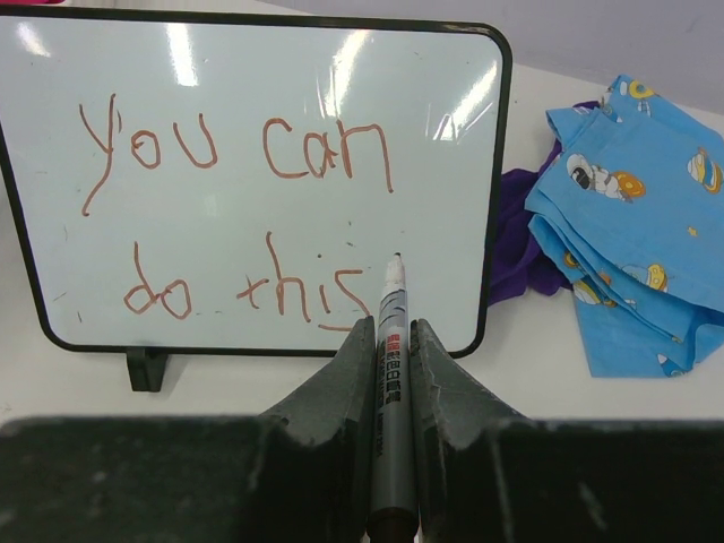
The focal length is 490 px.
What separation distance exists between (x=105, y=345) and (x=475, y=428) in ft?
1.096

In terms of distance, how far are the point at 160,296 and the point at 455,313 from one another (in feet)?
0.640

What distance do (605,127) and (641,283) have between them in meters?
0.174

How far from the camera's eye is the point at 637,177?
1.452ft

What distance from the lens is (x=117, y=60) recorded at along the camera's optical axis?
0.924 feet

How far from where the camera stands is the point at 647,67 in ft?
1.852

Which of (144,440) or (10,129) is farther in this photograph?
(10,129)

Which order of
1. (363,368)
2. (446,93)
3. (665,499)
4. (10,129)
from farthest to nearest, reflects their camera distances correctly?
(10,129), (446,93), (363,368), (665,499)

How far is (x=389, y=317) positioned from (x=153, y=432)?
117 mm

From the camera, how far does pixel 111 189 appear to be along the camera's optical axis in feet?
1.009

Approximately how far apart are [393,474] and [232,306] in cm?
26.1

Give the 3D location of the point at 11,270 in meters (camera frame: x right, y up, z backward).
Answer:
(-0.277, 0.000, -0.408)

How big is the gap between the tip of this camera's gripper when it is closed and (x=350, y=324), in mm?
184

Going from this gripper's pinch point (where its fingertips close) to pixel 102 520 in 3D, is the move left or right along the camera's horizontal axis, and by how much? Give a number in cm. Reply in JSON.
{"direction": "left", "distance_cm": 2.6}

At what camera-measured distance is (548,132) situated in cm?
52.7

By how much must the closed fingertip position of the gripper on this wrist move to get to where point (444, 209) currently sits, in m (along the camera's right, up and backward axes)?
(0.041, 0.056, -0.152)

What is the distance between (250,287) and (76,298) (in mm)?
115

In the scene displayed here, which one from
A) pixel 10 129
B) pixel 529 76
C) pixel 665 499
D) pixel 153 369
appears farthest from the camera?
pixel 529 76

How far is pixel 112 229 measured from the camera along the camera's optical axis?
316 millimetres

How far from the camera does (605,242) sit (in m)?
0.394

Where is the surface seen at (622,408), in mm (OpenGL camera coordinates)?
(196, -103, -350)

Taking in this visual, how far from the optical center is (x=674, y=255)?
395 mm

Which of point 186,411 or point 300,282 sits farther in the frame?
point 186,411

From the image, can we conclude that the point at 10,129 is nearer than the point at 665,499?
No

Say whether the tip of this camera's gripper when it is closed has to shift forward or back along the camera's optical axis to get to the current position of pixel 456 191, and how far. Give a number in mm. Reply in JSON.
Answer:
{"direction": "forward", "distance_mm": 147}

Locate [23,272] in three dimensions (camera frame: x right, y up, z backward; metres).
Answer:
(-0.268, 0.000, -0.407)

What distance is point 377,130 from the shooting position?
0.286 m
